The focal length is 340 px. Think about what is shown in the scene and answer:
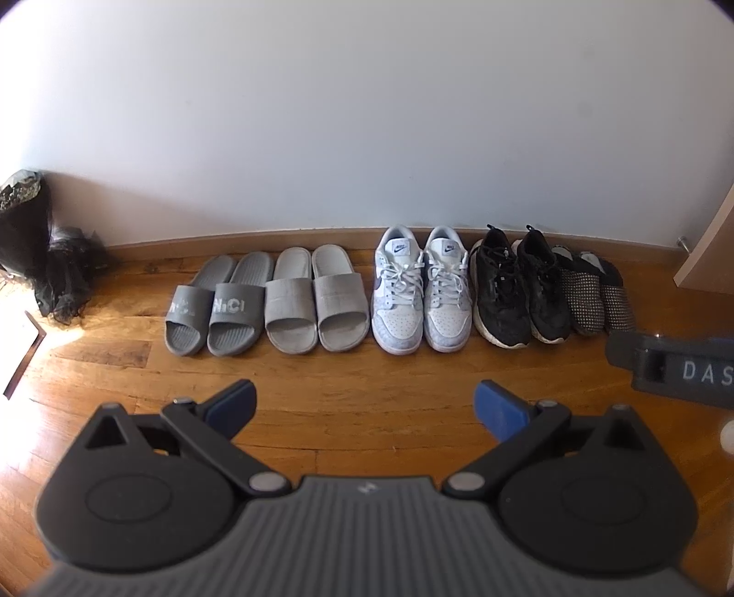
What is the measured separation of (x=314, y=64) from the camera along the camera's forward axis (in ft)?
1.396

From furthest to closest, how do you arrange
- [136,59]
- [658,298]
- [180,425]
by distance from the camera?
[658,298], [136,59], [180,425]

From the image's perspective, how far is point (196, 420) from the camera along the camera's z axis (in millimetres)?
78

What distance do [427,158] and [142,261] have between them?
72.3cm

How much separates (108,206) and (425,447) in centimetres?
83.9

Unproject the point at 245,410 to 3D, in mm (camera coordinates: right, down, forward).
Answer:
(-49, 45, 118)

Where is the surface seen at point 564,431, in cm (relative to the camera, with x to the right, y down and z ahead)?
(5.6, 3.9, 7.9)

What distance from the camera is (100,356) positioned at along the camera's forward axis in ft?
1.791

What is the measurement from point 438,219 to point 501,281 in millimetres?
192

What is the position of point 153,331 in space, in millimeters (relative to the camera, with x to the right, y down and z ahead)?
(-456, 75, 592)

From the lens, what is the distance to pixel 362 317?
0.588 metres

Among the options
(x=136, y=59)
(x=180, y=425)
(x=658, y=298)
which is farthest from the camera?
(x=658, y=298)

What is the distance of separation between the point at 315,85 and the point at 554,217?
22.62 inches

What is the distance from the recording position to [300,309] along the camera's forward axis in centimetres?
57.0

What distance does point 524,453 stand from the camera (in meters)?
0.065

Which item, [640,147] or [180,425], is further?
[640,147]

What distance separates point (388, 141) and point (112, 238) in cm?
71.8

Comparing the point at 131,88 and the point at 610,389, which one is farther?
the point at 610,389

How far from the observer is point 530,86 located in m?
0.440

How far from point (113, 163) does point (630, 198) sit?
1.168 metres

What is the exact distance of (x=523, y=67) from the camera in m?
0.415

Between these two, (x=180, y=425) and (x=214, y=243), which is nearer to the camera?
(x=180, y=425)

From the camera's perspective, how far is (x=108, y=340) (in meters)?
0.571
